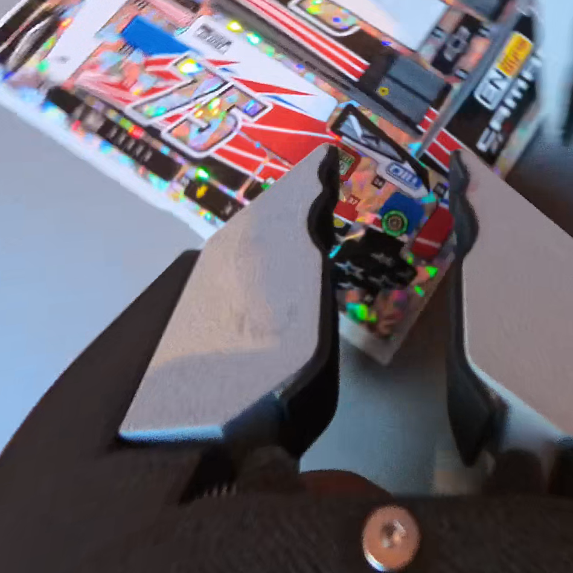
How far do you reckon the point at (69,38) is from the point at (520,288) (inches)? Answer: 6in
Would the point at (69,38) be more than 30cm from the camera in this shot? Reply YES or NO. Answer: NO
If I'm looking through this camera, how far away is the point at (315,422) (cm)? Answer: 8cm
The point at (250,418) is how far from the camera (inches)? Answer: 3in
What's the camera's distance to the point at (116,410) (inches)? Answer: 3in
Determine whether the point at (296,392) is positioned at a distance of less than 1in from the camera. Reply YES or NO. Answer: NO
